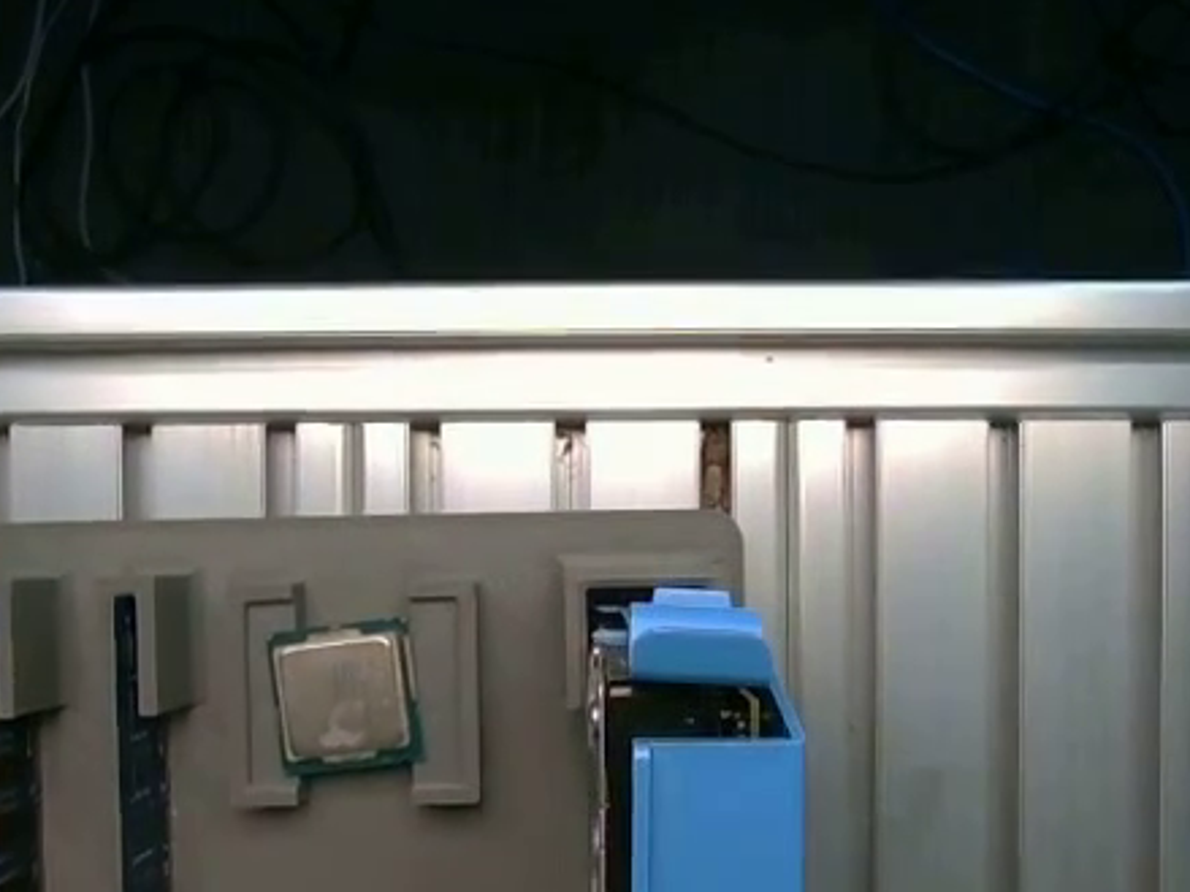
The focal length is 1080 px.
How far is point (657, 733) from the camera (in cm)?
12.8
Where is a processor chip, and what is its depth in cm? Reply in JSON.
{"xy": [342, 676], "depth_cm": 27.5}
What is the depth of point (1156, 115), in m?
1.127
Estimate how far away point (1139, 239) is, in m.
1.132
